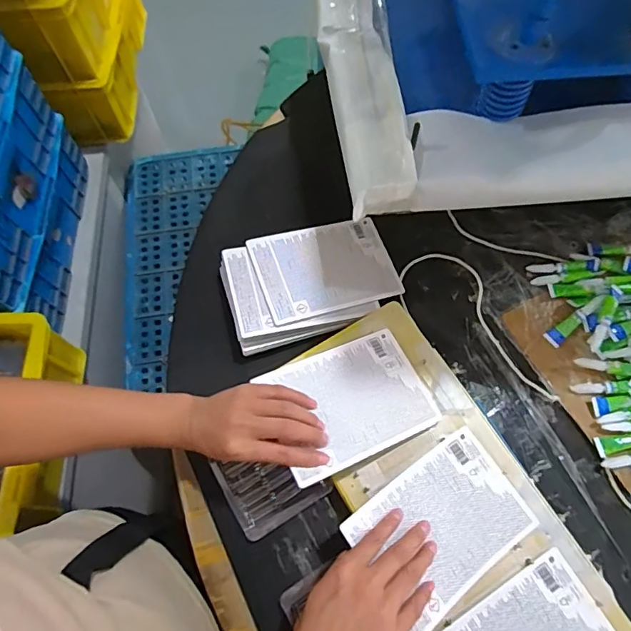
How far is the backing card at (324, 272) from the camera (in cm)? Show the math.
Endpoints: (260, 285), (386, 250)
Real size ≈ 15.8 cm
Apparent size = √((386 - 260)² + (285 - 250)²) = 131 px
Focal length ≈ 480 px
Distance = focal length × real size / apparent size = 480 × 15.8 / 131 = 57.9 cm
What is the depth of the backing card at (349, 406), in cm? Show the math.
Endpoints: (290, 469), (435, 401)
Real size ≈ 16.2 cm
Apparent size = √((435 - 290)² + (469 - 401)²) = 160 px
Distance = focal length × real size / apparent size = 480 × 16.2 / 160 = 48.6 cm
